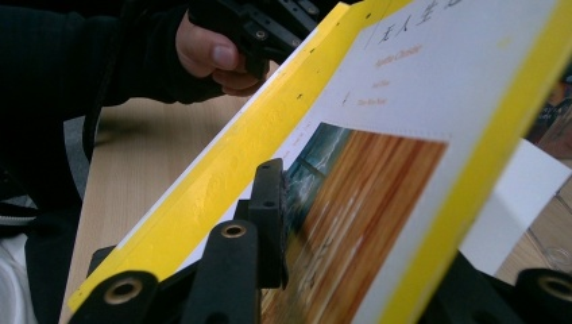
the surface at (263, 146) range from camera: 0.158 meters
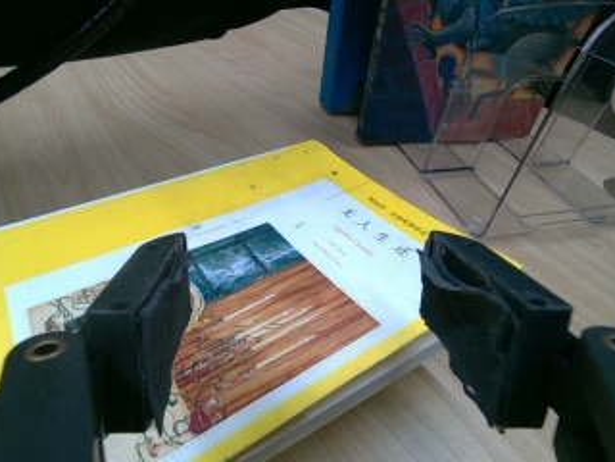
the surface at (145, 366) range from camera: 0.067 meters
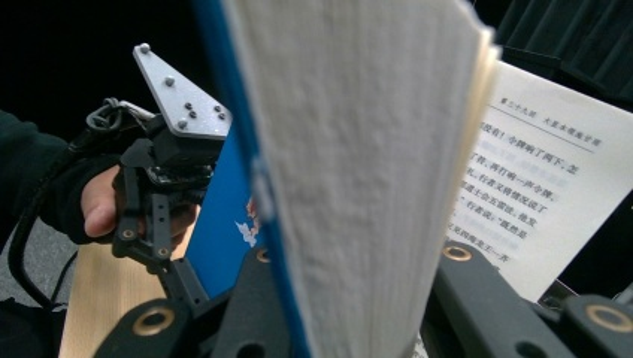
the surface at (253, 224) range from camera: 0.164 meters
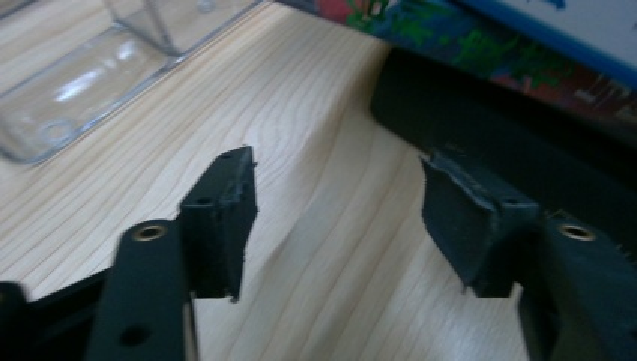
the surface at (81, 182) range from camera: 0.132 meters
